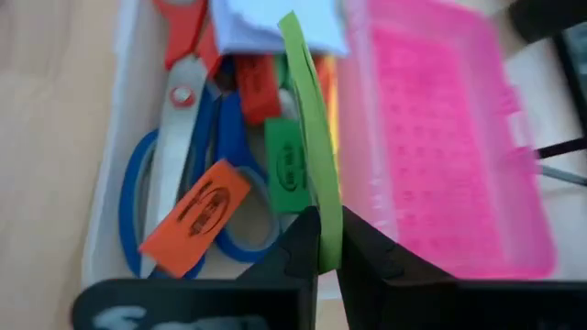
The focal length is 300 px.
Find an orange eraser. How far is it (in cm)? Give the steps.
Location: (197, 215)
Edges: (159, 265), (239, 172)
Size in the image = sqrt((239 - 159)^2 + (265 - 172)^2) = 123 px
Actual size: about 4.9 cm
Depth = focal length * actual size / size in the image = 300 * 4.9 / 123 = 12.0 cm
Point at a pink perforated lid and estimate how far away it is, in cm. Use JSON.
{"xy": [449, 137], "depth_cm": 25.1}
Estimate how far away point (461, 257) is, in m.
0.211
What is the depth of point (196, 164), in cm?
13.5
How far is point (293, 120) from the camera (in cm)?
15.6
